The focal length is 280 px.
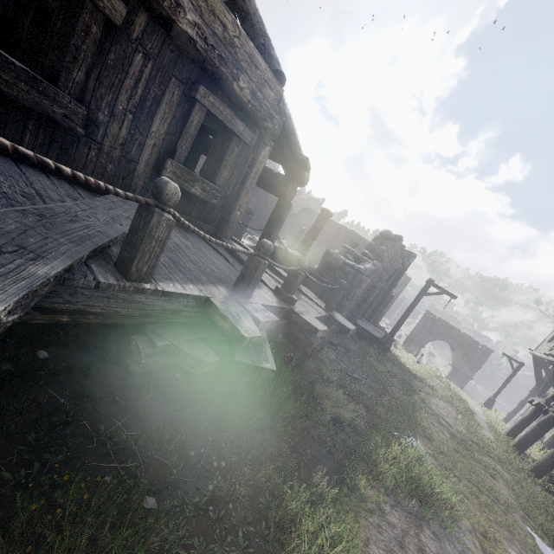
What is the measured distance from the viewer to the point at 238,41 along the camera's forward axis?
4074 millimetres

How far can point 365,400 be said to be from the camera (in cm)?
783

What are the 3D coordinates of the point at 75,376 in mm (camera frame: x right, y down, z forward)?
(-2542, 1263, 3498)

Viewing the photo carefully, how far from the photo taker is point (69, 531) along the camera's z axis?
2057 mm

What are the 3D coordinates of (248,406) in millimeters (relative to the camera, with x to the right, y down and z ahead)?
(-504, 2248, 4812)

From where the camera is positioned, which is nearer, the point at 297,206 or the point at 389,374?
the point at 389,374

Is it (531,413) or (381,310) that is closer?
(531,413)

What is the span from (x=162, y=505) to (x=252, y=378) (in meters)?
2.95

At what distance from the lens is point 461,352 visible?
3072cm

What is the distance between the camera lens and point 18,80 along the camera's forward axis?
2643 mm

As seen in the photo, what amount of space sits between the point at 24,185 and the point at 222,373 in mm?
4110

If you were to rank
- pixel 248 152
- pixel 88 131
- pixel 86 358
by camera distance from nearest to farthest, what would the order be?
pixel 88 131 → pixel 86 358 → pixel 248 152

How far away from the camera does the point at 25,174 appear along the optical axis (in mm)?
2705

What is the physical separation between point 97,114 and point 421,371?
19.6 m

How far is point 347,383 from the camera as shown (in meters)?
8.12

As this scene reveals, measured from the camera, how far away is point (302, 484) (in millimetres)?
4047

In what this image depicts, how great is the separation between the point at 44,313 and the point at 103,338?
308cm

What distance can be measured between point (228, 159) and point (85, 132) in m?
2.22

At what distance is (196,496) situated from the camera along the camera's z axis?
3016mm

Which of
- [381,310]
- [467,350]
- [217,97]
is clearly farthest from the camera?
[467,350]

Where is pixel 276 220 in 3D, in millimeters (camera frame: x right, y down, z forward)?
(-11, -1503, 7344)

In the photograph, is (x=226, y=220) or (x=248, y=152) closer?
(x=248, y=152)

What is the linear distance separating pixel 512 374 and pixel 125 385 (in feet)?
91.4
